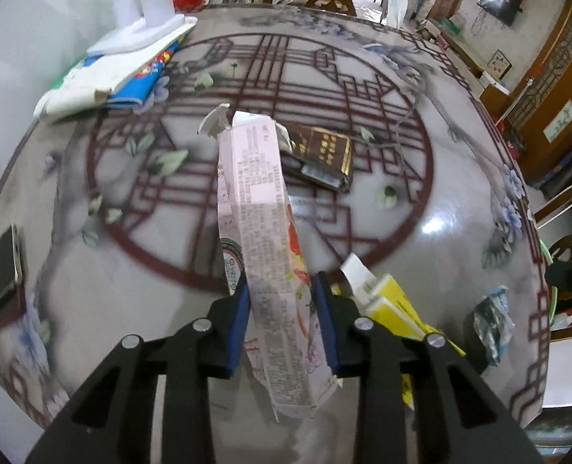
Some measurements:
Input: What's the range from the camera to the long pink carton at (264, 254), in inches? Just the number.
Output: 4.2
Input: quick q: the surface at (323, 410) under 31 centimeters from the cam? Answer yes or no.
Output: yes
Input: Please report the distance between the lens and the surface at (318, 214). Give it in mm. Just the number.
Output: 202
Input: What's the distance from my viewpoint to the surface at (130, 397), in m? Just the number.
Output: 0.043
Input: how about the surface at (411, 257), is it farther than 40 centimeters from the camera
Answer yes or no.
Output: no
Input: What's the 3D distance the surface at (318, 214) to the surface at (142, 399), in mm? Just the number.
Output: 179
